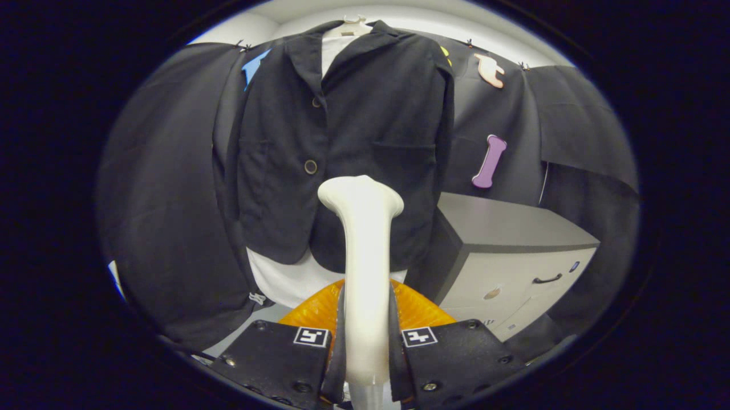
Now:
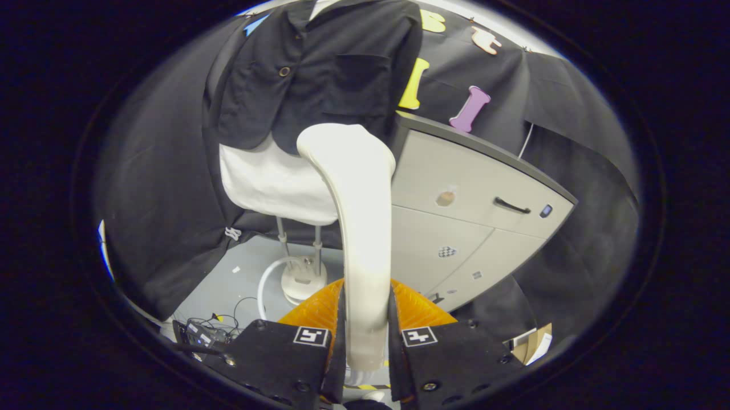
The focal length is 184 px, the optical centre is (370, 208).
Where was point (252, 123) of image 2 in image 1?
[284, 234]
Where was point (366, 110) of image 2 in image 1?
[417, 221]
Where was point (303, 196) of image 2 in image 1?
hidden
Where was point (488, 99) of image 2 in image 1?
[505, 146]
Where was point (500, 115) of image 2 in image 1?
[517, 160]
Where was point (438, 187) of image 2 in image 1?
[487, 288]
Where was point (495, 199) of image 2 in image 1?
[533, 280]
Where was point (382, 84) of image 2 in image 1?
[429, 183]
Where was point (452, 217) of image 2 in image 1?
[497, 304]
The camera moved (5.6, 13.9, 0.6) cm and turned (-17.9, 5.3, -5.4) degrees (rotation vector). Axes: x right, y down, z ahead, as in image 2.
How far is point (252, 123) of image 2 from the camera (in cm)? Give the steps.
Same point in image 1: (284, 234)
Lens distortion: too large to triangulate
Depth ≈ 26.4 cm
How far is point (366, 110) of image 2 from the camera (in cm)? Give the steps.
Same point in image 1: (417, 221)
Lens distortion: too large to triangulate
Depth ≈ 28.3 cm
